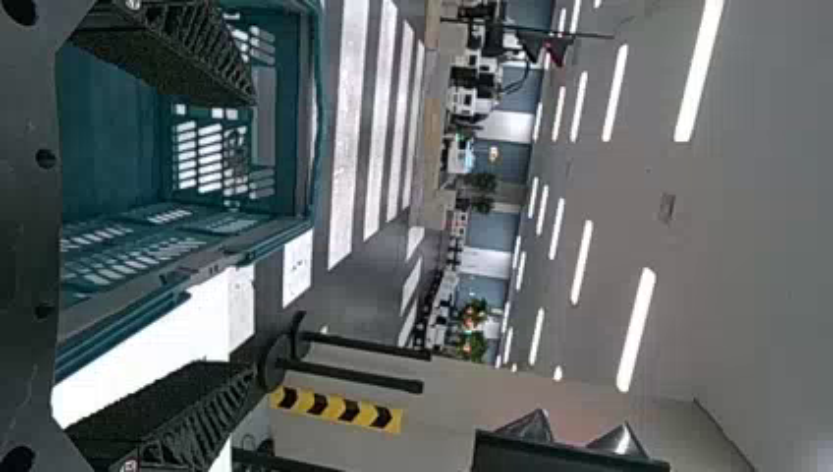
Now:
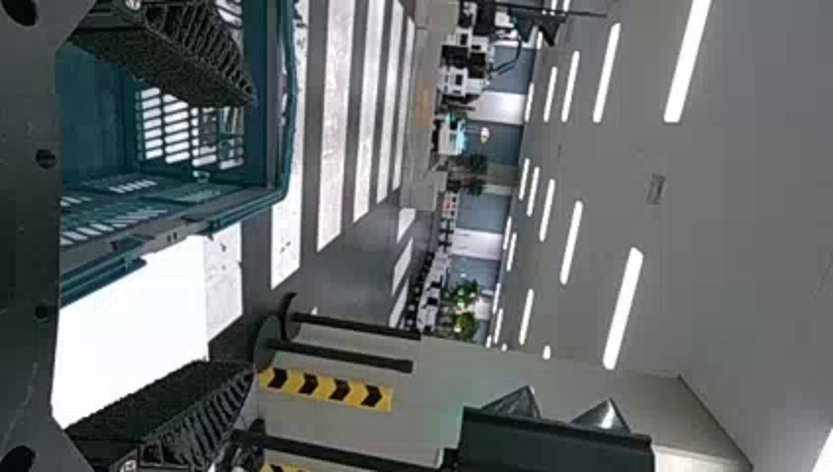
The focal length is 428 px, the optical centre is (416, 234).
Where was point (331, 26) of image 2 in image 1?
[343, 50]
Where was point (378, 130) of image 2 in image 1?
[388, 152]
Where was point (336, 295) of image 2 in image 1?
[346, 314]
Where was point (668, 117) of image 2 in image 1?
[678, 136]
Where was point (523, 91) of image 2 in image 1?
[531, 110]
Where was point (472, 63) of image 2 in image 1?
[481, 84]
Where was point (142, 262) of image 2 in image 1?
[187, 295]
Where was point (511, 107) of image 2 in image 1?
[519, 126]
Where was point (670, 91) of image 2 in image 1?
[680, 109]
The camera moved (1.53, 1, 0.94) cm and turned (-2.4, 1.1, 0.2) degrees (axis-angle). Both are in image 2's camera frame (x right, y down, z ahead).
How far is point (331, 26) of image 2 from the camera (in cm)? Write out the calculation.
Match in image 1: (343, 50)
Lens distortion: small
With the camera's turn undone = (343, 50) rotated by (2.4, -1.1, -0.2) degrees = (332, 28)
Disparity in y = 28 - 26 = 2 px, too small to triangulate
Estimated depth: about 283.3 cm
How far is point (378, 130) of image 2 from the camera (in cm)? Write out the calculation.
Match in image 1: (388, 152)
Lens distortion: small
With the camera's turn undone = (388, 152) rotated by (2.4, -1.1, -0.2) degrees = (379, 133)
Disparity in y = 133 - 130 = 3 px, too small to triangulate
Estimated depth: about 459.4 cm
